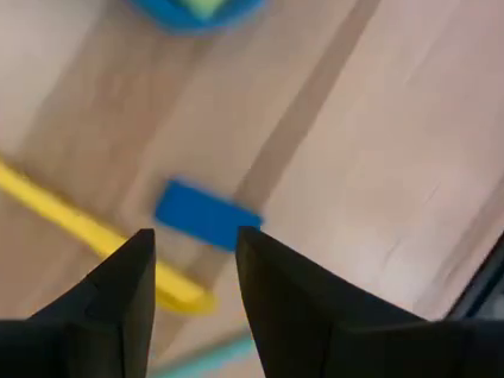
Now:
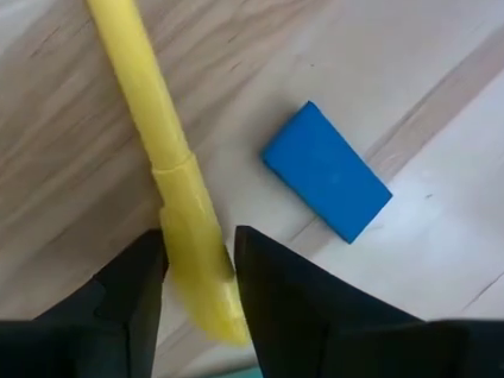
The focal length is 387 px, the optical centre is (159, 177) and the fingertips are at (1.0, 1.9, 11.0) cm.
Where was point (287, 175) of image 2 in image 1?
[174, 224]
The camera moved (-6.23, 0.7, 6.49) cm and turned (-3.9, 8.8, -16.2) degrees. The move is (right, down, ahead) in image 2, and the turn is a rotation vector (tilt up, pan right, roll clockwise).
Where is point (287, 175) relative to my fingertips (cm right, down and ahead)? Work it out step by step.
Match in image 1: (174, 224)
Lens distortion: small
With the camera's turn undone = (174, 224) rotated by (3.9, -8.8, 16.2) degrees = (105, 192)
Shift in x = 105 − 287 = -182 px
Pixels from centre = 105 − 159 = -54 px
Depth = (focal length × move right − pixels from centre × move ahead) / shift = (387 × (-6.23) − (-54) × 6.49) / (-182) = (-2411.01 − (-350.46)) / (-182) = -2060.55 / (-182) = 11.3 cm
Right of the camera = (x − centre x) × depth / focal length = (287 − 159) × 11.3 / 387 = 3.7 cm
Down from the camera = (y − centre y) × depth / focal length = (175 − 177) × 11.3 / 387 = -0.1 cm
Offset = (right, down, depth) − fingertips = (3.7, -0.1, 11.3) − (1.0, 1.9, 11.0) = (2.7, -2.0, 0.3) cm
Is that point where the fingertips would close? maybe
